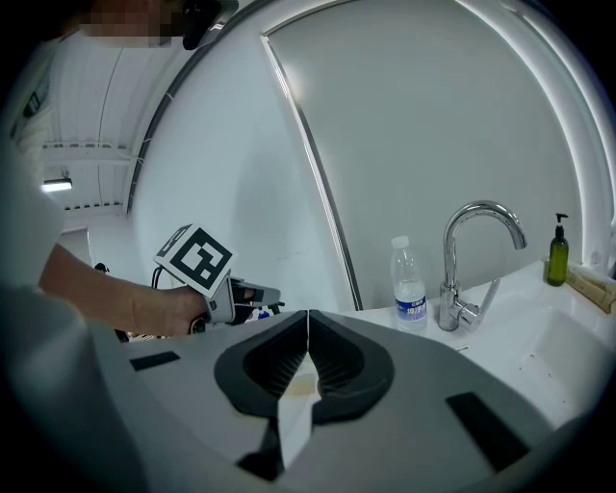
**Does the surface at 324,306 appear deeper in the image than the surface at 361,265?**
No

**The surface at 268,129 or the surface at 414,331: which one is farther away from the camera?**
surface at 268,129

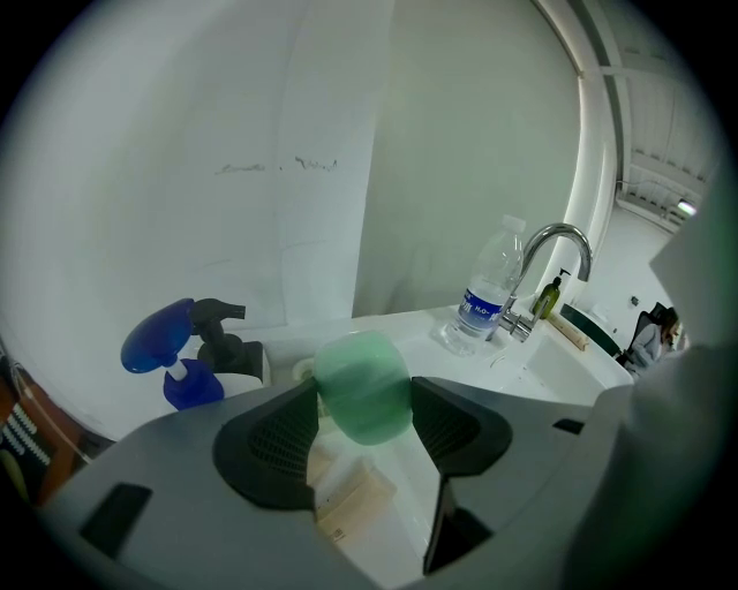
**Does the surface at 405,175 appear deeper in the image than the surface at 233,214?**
Yes

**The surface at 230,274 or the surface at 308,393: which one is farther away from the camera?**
surface at 230,274

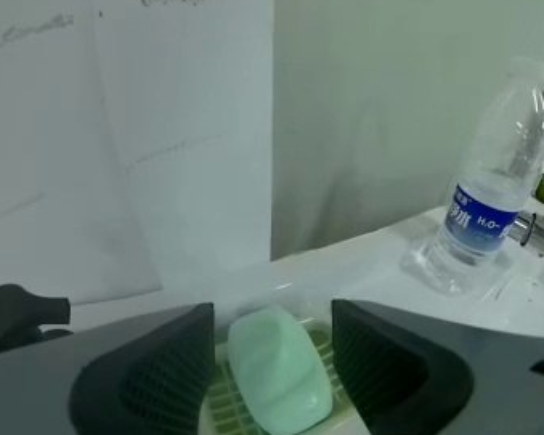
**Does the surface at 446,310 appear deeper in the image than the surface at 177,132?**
Yes

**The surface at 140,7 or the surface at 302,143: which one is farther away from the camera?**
surface at 302,143

